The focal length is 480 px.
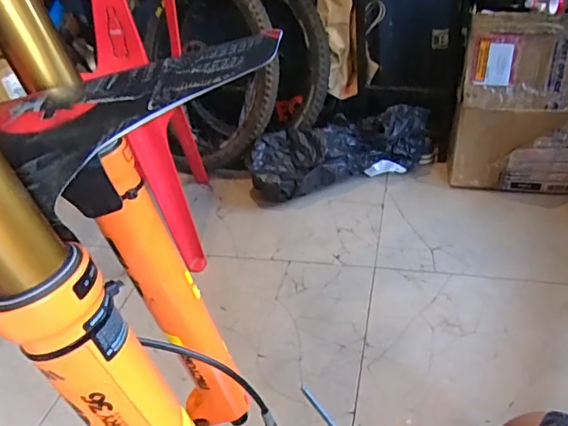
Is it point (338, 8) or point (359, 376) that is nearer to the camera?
point (359, 376)

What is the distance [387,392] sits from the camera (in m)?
0.92

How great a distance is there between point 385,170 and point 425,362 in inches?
27.47

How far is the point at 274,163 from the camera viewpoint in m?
1.46

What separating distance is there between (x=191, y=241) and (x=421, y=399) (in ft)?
2.26

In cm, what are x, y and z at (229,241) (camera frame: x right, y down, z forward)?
(-15.0, 7.9, 136.5)

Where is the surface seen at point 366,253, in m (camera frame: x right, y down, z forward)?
(0.220, 0.107, 1.248)

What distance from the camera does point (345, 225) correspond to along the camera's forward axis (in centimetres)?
136.7

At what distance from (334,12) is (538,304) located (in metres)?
1.08

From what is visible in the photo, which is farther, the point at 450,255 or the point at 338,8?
the point at 338,8

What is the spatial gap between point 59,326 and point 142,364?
65 mm

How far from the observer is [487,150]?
129.8 centimetres

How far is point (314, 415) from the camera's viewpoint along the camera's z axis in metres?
0.91

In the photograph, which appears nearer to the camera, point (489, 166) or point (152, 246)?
point (152, 246)

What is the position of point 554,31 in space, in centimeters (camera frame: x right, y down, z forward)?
(66.3, -44.5, 110.2)

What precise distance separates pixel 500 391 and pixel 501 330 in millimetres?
151

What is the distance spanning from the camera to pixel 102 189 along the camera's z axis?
349 millimetres

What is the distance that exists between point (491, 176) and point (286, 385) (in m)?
0.84

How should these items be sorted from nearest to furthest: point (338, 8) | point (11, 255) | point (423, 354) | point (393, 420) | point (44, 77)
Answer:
point (11, 255) → point (44, 77) → point (393, 420) → point (423, 354) → point (338, 8)

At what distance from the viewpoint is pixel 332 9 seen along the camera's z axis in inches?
60.48

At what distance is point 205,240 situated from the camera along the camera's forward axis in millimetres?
1363

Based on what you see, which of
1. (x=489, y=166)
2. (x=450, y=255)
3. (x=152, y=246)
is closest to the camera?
(x=152, y=246)

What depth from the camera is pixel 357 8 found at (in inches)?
62.18
